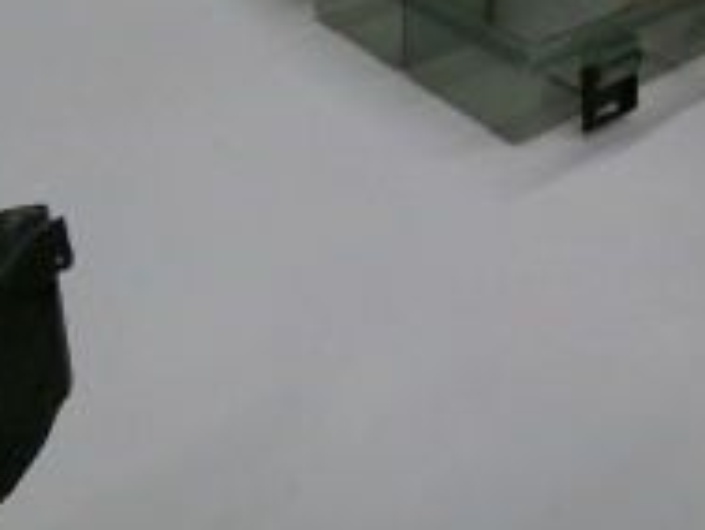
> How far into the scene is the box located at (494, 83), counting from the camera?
28.7 cm
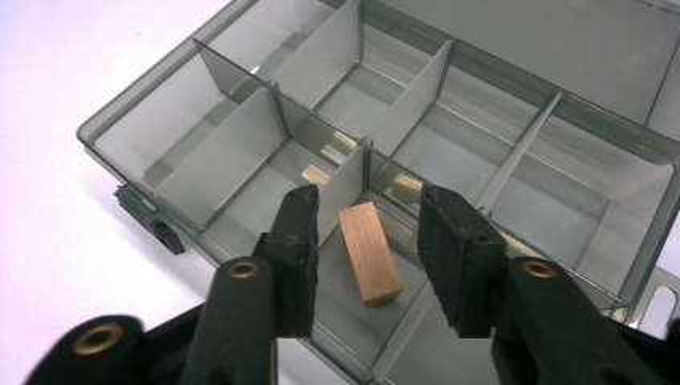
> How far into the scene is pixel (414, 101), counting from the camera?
15.3 cm
